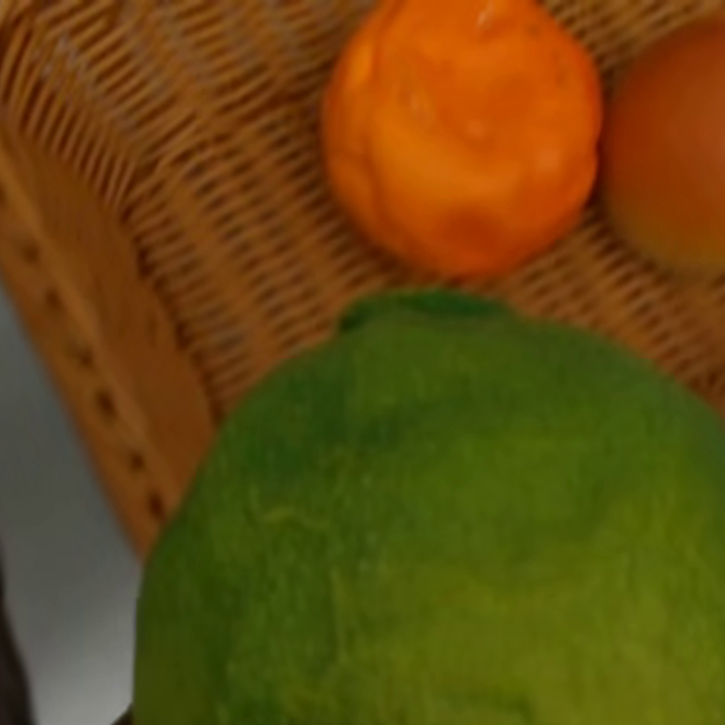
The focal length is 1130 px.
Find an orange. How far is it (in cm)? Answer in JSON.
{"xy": [462, 103], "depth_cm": 29.0}
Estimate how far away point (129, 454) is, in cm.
23.6
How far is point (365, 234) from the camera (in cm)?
30.8
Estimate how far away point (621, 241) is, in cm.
32.8
